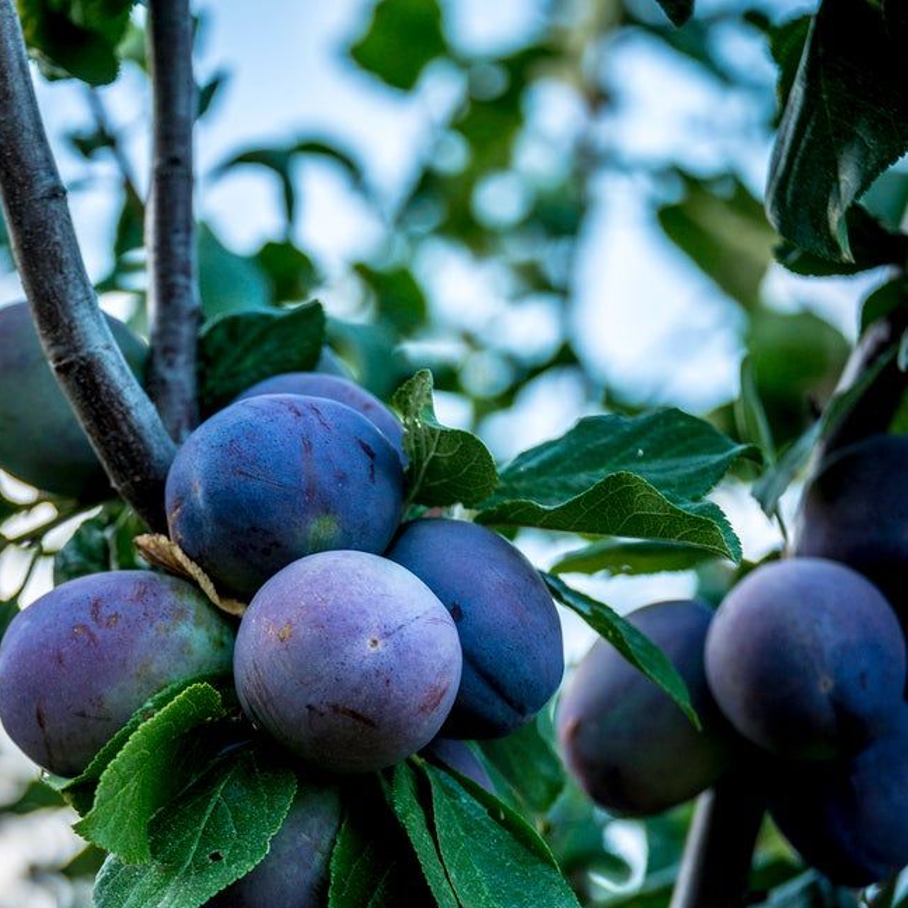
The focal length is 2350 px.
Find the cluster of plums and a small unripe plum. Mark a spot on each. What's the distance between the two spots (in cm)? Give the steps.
Cluster of plums: at (303, 632), depth ≈ 42.5 cm
Small unripe plum: at (101, 660), depth ≈ 44.9 cm
Difference in the image plane ≈ 3.9 cm
Depth difference = 44.9 − 42.5 = 2.4 cm
Distance = √(difference in the image plane² + depth difference²) = √(3.9² + 2.4²) = 4.6 cm
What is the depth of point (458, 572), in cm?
46.2
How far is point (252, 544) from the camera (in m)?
0.451
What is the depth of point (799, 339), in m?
0.668
